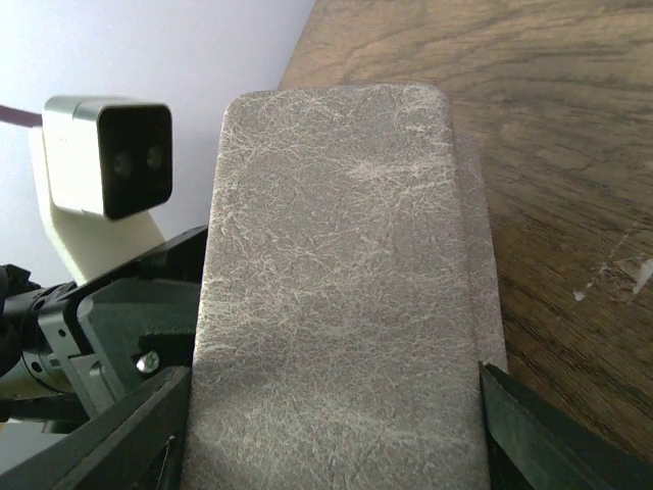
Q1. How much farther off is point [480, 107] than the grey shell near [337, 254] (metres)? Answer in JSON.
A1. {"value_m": 0.090}

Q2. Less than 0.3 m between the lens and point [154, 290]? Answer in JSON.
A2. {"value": true}

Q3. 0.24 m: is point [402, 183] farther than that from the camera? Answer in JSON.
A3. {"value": false}

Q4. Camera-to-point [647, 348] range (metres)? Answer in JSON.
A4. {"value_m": 0.105}

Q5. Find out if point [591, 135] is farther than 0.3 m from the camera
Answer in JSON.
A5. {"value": false}

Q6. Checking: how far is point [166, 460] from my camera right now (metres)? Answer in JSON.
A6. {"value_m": 0.083}

